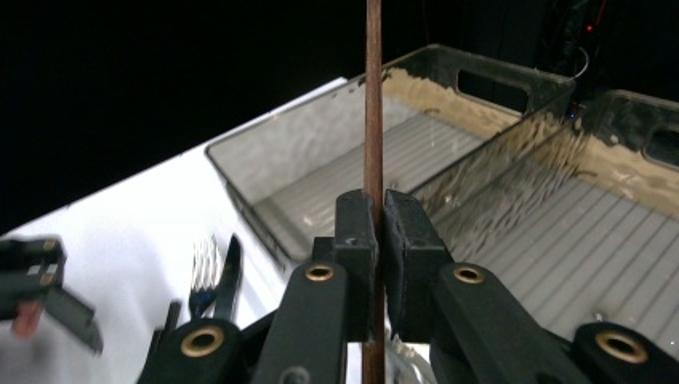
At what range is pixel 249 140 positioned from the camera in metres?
0.297

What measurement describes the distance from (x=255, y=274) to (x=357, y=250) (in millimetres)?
219

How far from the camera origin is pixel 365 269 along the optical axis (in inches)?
2.84

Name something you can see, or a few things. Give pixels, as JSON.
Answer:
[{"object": "stick", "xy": [372, 96]}]

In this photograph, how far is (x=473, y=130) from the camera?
0.365m

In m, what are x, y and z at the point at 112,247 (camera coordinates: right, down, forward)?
(-0.207, 0.050, 0.316)

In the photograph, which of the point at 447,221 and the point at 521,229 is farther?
the point at 521,229

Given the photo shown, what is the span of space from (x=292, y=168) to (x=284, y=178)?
12 millimetres

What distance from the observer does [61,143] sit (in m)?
0.606

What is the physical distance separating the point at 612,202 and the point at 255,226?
27.7cm

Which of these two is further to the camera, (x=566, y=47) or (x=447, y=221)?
(x=566, y=47)

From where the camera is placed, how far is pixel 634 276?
0.224 meters

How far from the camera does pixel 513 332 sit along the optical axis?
53 mm

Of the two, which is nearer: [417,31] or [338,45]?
[338,45]

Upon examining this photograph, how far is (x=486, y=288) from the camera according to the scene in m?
0.063

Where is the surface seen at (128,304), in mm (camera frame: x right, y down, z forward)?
(-162, 87, 267)

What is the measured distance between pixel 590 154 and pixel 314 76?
72.8 cm

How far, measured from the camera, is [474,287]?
0.208ft
